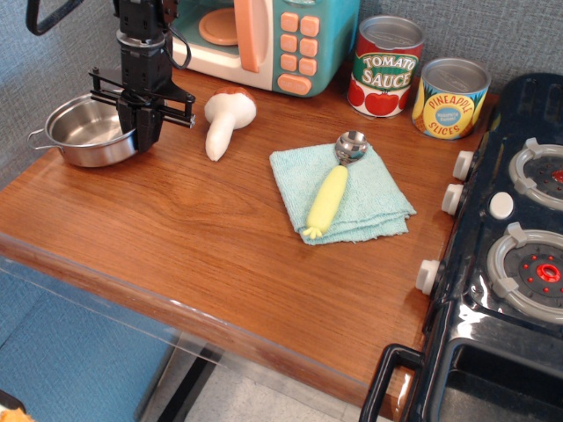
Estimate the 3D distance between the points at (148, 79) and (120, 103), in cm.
4.1
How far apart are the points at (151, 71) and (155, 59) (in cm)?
1.1
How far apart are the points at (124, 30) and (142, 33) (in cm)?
1.5
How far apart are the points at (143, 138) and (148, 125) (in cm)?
1.7
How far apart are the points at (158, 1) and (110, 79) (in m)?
0.09
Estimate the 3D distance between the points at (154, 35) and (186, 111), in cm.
7.0
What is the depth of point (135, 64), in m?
0.46
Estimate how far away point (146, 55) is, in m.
0.45
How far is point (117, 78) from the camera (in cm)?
48.5
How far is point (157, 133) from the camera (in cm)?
52.4
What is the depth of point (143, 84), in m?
0.47
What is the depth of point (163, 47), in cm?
47.1
